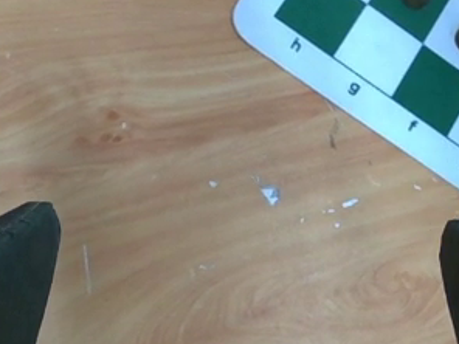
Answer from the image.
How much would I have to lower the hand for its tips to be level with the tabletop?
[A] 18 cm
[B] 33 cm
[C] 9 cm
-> A
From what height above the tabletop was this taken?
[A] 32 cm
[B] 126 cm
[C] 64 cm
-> A
